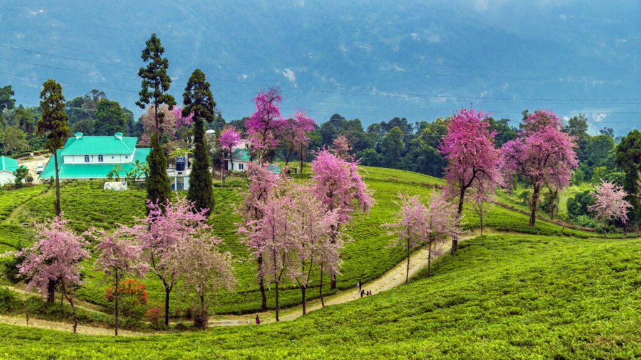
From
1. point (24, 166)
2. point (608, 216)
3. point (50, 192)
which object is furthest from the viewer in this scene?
point (24, 166)

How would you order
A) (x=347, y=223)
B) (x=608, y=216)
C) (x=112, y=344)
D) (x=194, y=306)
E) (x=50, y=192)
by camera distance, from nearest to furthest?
(x=112, y=344)
(x=194, y=306)
(x=347, y=223)
(x=608, y=216)
(x=50, y=192)

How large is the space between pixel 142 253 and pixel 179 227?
123 inches

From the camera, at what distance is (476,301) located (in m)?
23.2

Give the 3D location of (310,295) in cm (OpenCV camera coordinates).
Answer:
(-86, 1020, 3622)

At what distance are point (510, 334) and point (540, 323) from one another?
1748mm

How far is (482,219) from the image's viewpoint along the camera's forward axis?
53344 mm

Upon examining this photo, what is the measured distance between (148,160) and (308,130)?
1415 inches

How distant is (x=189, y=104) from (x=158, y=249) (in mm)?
33290

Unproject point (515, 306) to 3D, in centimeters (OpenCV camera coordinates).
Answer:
(1018, 662, 2141)

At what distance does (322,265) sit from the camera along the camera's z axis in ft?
102

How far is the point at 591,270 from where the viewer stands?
76.6 ft

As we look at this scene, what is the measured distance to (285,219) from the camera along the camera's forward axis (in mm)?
29234

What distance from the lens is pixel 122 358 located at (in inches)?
781

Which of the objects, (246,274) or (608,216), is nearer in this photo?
(246,274)

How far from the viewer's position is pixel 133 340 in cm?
2402

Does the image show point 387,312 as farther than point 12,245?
No

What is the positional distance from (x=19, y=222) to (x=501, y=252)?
51862mm

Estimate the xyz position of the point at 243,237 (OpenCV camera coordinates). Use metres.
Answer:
(-5.95, 4.49, 31.80)

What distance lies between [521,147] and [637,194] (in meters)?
18.8

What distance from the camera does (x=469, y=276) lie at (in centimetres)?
3069

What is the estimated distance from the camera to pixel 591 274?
22828mm

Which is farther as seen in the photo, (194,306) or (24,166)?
(24,166)
